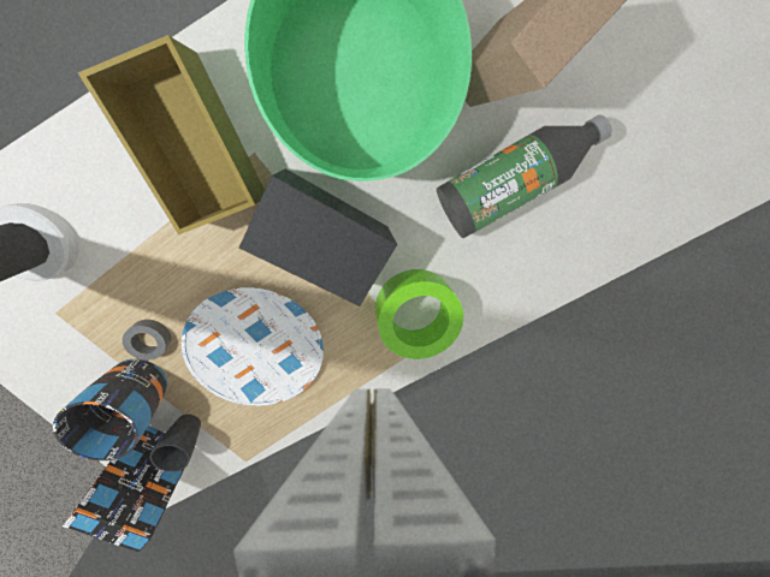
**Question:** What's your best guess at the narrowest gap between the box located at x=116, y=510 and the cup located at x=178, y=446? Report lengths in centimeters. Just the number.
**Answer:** 1.2

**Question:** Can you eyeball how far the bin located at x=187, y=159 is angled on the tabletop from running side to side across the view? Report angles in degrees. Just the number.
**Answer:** 70

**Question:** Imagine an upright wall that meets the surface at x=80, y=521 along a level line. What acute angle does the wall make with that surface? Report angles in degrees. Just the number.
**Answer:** 90

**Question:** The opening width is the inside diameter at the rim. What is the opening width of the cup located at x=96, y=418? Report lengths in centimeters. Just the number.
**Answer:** 8.4

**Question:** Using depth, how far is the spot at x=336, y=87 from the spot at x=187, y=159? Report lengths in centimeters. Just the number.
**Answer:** 18.8

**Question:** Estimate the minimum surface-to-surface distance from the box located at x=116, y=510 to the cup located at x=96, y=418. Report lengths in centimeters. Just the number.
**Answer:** 2.9

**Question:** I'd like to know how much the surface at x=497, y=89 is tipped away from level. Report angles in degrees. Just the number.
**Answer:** 90

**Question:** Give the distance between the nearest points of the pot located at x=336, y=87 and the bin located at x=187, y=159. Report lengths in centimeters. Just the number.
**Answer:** 5.2

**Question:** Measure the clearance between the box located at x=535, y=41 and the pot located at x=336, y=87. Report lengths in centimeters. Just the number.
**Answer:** 0.5

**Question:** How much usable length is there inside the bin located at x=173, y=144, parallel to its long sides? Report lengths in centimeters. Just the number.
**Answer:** 14.8

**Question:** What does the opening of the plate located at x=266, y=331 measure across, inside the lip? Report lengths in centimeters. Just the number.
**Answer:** 18.1

